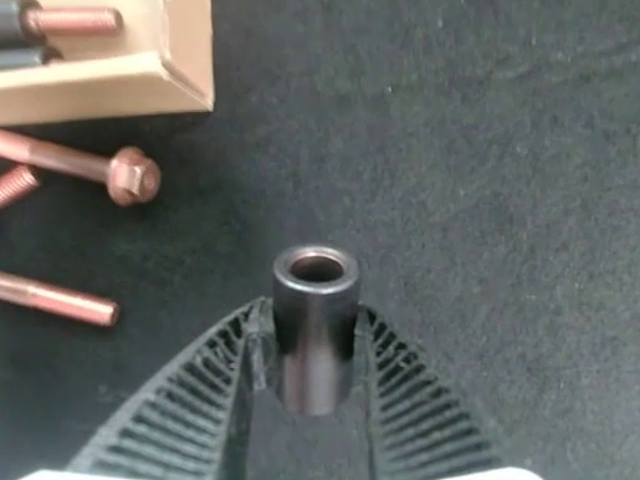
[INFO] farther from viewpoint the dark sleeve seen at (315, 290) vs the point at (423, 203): the point at (423, 203)
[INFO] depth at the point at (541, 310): 18.4 cm
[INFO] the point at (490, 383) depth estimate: 18.5 cm
